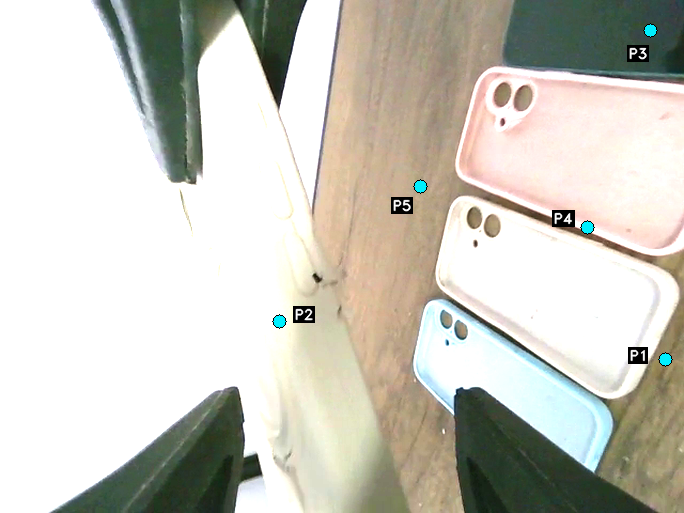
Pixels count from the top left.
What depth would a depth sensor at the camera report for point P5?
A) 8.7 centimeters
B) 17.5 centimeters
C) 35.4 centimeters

C

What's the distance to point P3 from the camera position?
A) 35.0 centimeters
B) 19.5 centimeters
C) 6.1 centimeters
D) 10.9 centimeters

B

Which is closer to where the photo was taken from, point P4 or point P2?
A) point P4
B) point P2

B

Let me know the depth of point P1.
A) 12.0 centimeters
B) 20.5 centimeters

B

